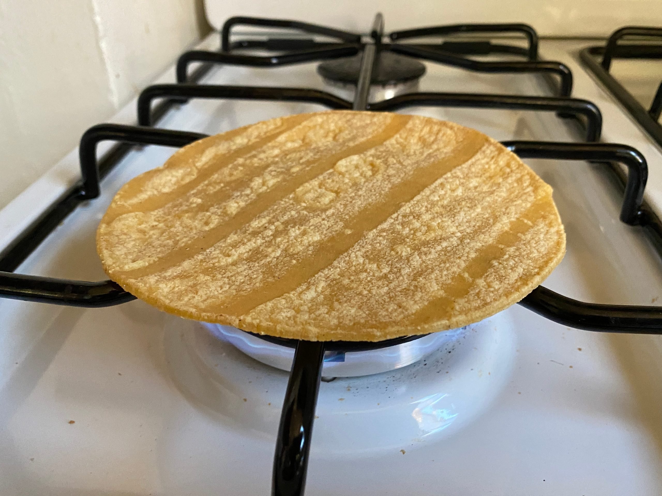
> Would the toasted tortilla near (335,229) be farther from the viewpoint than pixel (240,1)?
No
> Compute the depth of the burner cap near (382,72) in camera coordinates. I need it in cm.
~40.1 centimeters
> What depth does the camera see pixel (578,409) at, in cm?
~22.7 centimeters
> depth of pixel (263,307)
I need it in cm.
~20.9 centimeters
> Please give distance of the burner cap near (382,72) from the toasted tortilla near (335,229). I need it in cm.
~18.5 centimeters
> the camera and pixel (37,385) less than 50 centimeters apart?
Yes
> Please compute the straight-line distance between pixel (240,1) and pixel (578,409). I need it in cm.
~38.4 centimeters
